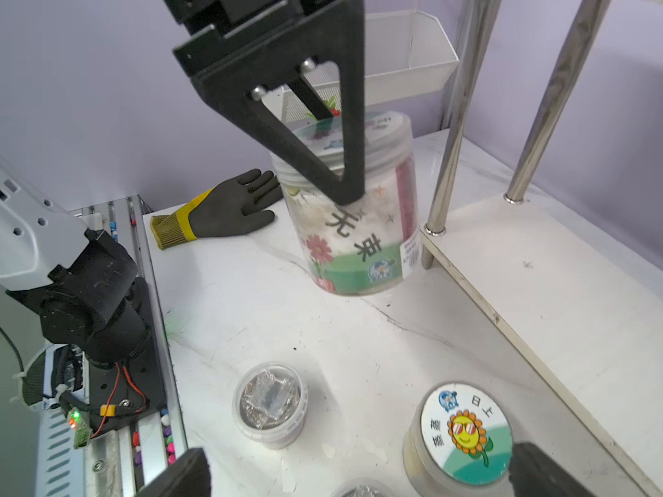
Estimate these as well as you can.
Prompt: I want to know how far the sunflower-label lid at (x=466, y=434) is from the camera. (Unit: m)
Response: 0.267

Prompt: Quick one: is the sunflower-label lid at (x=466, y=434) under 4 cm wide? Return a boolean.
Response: False

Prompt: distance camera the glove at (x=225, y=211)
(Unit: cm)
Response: 54.0

